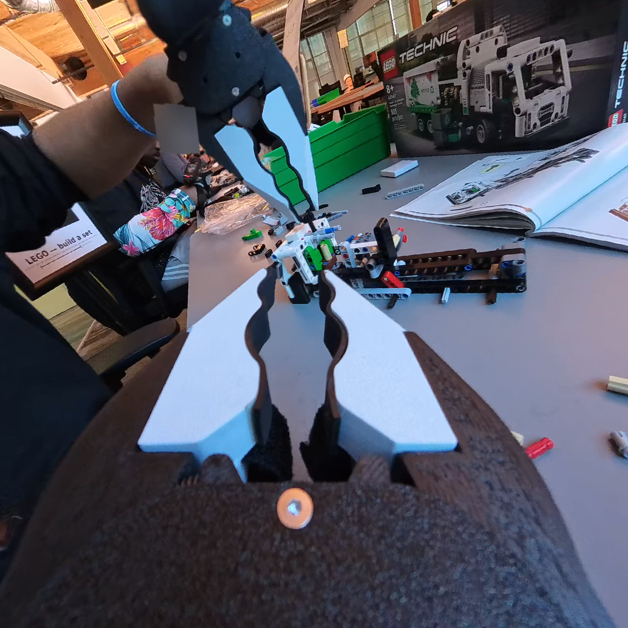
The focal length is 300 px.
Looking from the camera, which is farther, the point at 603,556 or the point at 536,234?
the point at 536,234

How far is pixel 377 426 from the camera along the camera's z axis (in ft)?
0.22

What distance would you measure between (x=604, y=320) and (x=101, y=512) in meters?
0.25

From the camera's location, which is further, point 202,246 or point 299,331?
point 202,246

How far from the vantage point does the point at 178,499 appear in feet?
0.17

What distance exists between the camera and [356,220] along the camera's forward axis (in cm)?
44.9

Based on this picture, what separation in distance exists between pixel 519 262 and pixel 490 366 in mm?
79

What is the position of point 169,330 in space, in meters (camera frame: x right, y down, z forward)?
(-0.252, 0.029, 0.504)

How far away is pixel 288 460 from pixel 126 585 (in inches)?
5.90

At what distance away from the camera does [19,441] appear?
236mm

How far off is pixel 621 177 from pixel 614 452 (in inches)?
10.86

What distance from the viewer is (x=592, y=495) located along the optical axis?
12.9cm

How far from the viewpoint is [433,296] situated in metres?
0.26

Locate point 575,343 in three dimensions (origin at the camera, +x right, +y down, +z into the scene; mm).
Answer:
(151, 17, 181)

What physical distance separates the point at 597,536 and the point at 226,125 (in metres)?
0.32

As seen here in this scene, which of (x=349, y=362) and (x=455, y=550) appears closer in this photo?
(x=455, y=550)

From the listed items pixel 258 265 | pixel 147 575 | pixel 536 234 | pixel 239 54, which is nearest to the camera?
pixel 147 575

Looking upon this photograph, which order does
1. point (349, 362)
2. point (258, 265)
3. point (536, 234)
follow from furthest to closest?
point (258, 265) > point (536, 234) > point (349, 362)

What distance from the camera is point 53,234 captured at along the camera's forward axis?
571 mm

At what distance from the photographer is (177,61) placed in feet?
0.69

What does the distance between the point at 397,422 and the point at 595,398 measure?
0.485 ft

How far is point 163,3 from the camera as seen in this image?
13.7cm

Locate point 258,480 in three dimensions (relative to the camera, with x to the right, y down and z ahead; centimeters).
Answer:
(-3.2, 9.5, 17.2)
